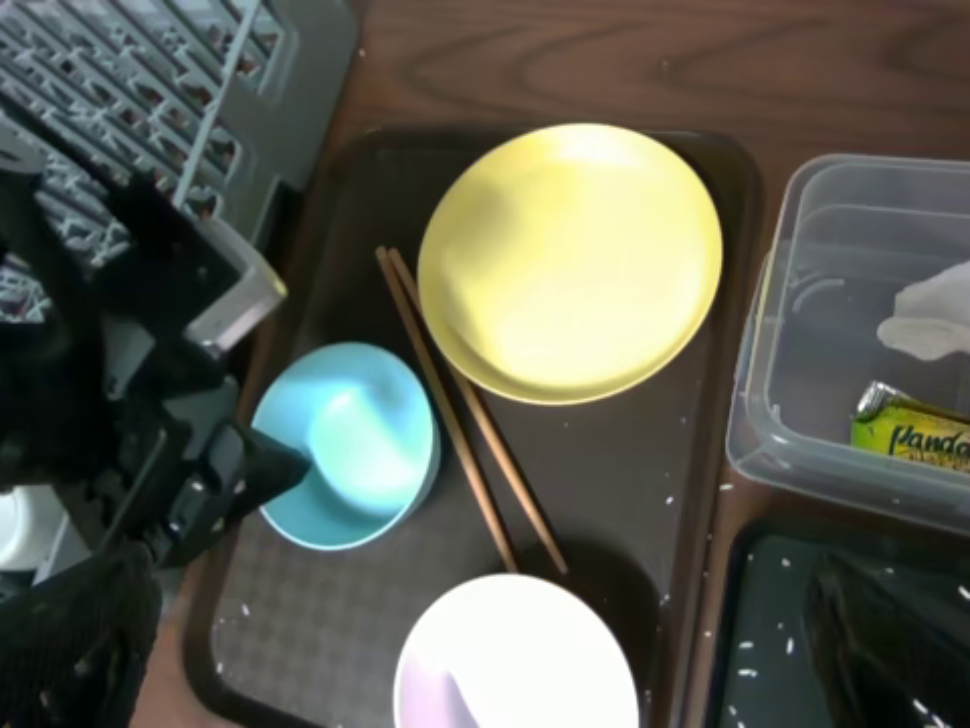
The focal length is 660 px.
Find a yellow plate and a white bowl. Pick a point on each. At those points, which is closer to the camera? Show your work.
Yellow plate: at (570, 251), depth ≈ 41.7 cm
White bowl: at (512, 664), depth ≈ 34.4 cm
Comparison: 34.4 < 41.7
Answer: white bowl
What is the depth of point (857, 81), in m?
0.40
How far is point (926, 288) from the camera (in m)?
0.31
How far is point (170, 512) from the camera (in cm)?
25.9
